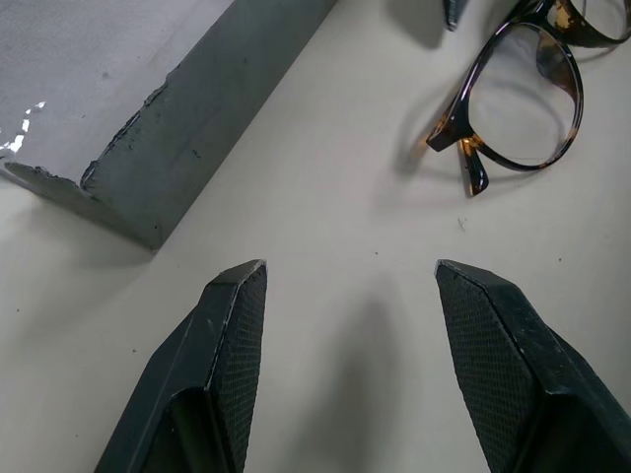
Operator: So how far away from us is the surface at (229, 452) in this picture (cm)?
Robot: 6.7 centimeters.
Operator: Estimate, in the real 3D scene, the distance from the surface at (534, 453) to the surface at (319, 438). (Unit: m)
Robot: roughly 0.063 meters
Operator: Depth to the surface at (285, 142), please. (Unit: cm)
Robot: The surface at (285, 142) sits about 15.6 centimeters away.
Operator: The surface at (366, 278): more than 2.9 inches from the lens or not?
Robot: Yes.
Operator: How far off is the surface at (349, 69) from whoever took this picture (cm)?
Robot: That's 16.8 centimeters.
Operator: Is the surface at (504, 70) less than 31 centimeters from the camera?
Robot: Yes.
